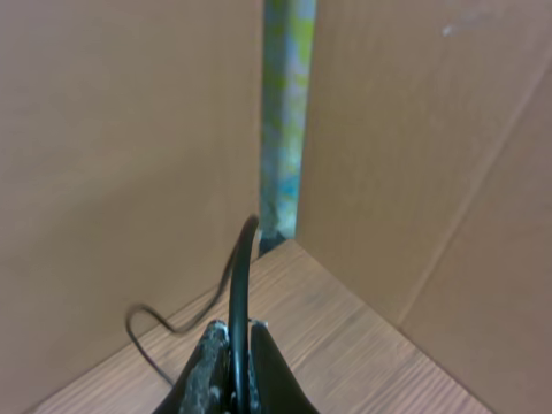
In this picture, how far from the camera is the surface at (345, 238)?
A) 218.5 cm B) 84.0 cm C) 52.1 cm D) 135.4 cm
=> C)
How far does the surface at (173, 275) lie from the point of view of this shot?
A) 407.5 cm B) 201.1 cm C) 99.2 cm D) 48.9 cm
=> D)
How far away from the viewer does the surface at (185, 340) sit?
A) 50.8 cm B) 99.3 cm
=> A)
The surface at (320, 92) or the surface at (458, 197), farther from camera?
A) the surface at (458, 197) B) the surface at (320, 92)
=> B)
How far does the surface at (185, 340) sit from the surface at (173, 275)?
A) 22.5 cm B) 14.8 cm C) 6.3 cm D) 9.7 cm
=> D)
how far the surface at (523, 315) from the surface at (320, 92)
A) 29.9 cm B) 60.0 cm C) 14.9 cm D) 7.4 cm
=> A)
